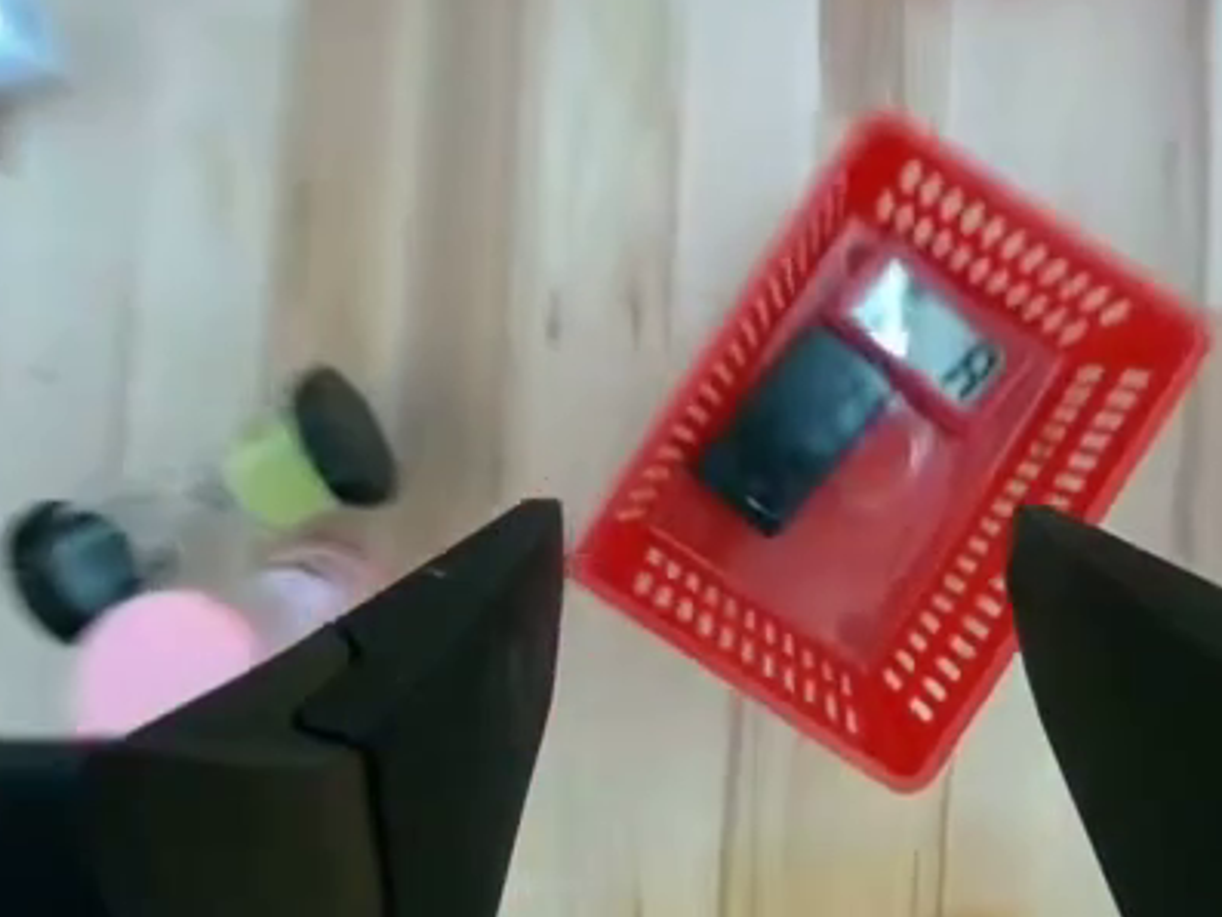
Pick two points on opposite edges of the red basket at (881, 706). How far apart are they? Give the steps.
Physical span ≈ 15.2 cm
Opposite edges: (737, 688), (1045, 213)
Span in the image = √((1045 - 737)² + (688 - 213)²) = 566 px
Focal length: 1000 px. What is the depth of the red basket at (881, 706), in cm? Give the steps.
Depth = focal length · physical span / span in the image = 1000 · 15.2 / 566 = 26.9 cm
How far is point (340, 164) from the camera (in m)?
0.325
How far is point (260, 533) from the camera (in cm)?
32.1
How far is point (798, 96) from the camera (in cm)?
32.8
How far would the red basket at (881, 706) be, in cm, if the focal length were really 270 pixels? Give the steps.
Depth = focal length · physical span / span in the image = 270 · 15.2 / 566 = 7.3 cm
